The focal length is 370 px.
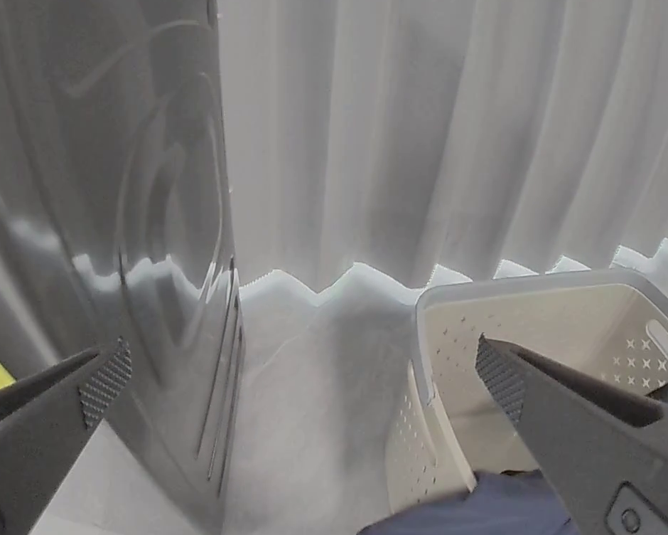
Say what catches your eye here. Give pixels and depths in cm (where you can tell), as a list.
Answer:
- washing machine (71, 87): 11.9 cm
- basket (539, 343)

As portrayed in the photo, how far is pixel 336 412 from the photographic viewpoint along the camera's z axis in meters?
0.693

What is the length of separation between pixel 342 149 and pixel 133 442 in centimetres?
58.2

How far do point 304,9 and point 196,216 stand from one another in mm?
412

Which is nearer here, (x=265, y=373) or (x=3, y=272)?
(x=3, y=272)

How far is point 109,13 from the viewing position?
13.4 centimetres

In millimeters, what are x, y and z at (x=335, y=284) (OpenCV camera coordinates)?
(3, 42, 930)

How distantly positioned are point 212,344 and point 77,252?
1.024 ft

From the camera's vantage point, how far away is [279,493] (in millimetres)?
576

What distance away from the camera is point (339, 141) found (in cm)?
64.8

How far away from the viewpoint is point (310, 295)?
2.988 feet

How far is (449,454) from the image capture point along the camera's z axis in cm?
31.2

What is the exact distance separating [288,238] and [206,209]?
0.460m

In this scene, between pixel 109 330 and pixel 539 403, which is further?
pixel 109 330

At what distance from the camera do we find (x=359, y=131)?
68.1 centimetres

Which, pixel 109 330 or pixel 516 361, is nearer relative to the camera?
pixel 516 361

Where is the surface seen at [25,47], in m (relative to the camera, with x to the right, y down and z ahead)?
(-0.107, -0.069, 0.085)

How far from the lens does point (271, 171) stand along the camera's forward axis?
2.426 feet
